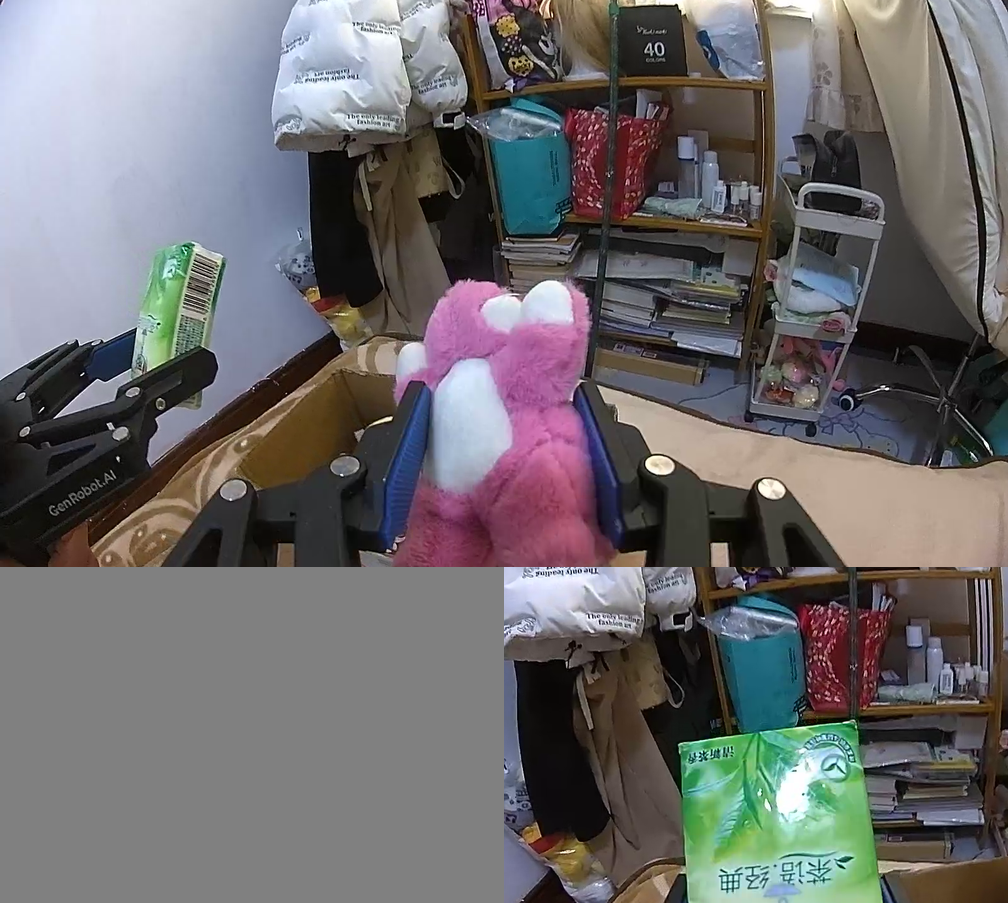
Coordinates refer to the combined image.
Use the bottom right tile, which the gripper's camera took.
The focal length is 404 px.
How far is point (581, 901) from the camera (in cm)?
101.6
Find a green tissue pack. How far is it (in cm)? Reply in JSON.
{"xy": [781, 858], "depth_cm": 9.9}
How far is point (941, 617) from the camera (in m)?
1.02
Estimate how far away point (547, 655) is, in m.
0.61
